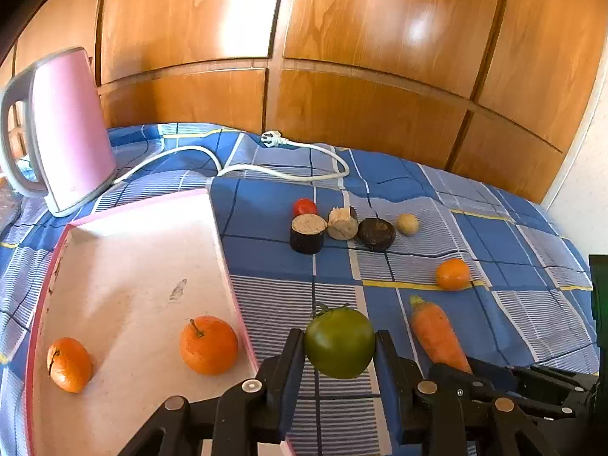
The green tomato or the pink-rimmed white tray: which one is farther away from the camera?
The pink-rimmed white tray is further.

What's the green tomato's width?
3.1 centimetres, roughly.

